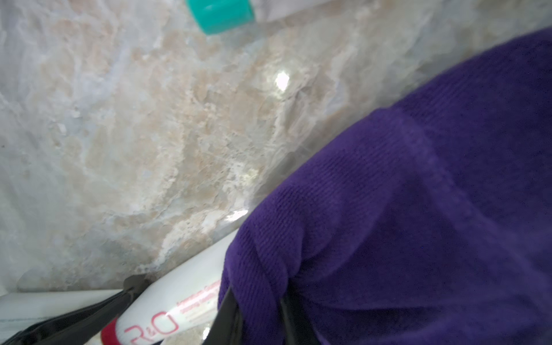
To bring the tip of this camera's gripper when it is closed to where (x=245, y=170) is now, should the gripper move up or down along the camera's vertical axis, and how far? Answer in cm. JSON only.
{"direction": "up", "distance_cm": 5.2}

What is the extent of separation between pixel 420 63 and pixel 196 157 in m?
0.107

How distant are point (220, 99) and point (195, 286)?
99 millimetres

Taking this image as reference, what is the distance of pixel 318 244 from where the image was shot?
0.088m

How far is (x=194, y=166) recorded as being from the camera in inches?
4.25

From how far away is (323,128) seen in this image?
8.9 cm

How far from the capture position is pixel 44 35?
0.101 m

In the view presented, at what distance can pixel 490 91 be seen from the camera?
0.070 meters

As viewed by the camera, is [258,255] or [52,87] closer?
[258,255]

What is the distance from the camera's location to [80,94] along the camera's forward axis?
10.8cm

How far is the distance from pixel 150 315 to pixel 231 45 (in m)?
0.150

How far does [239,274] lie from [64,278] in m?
0.191

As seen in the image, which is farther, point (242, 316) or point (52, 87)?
point (52, 87)

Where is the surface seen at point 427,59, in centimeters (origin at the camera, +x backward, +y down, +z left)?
(-7.3, -4.0, -6.1)

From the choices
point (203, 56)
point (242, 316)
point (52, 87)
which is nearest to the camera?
point (242, 316)

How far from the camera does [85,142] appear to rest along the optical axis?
11.7 centimetres

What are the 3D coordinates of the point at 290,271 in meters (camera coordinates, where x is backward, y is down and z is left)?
(-0.081, 0.039, -0.010)

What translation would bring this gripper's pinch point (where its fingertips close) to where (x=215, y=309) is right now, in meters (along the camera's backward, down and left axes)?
(-0.016, 0.023, 0.030)

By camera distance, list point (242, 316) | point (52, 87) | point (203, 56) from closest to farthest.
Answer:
point (242, 316)
point (203, 56)
point (52, 87)

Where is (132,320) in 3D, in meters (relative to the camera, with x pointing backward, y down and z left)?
(-0.124, 0.089, 0.086)

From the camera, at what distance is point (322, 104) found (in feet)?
0.283

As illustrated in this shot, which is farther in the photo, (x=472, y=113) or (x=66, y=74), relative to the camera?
(x=66, y=74)

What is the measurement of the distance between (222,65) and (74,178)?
0.405 ft

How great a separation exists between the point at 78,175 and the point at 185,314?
107 millimetres

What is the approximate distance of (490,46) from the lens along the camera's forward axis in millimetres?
69

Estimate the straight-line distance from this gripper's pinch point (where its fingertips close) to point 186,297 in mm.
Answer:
54

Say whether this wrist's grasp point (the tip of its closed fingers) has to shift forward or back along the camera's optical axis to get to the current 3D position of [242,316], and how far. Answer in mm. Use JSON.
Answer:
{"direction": "back", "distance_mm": 28}
